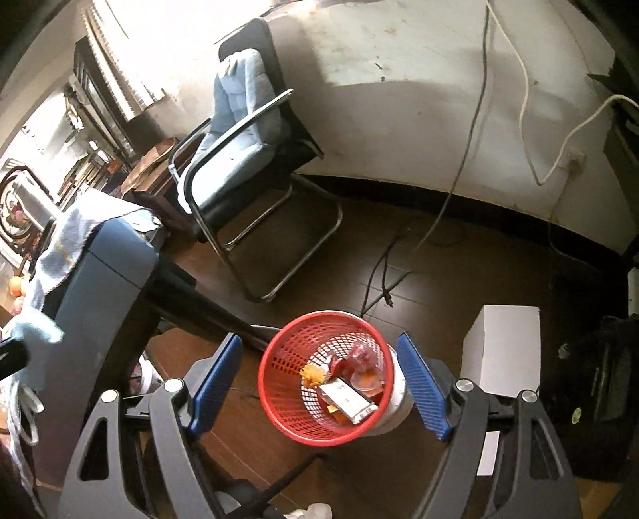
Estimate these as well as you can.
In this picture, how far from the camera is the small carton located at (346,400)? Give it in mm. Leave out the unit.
358
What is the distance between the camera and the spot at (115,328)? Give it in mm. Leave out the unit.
199
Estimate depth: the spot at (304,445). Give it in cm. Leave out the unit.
65.1
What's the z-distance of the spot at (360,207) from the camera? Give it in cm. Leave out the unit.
108.8
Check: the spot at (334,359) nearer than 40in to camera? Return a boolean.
true
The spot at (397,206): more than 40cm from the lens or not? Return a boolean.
true
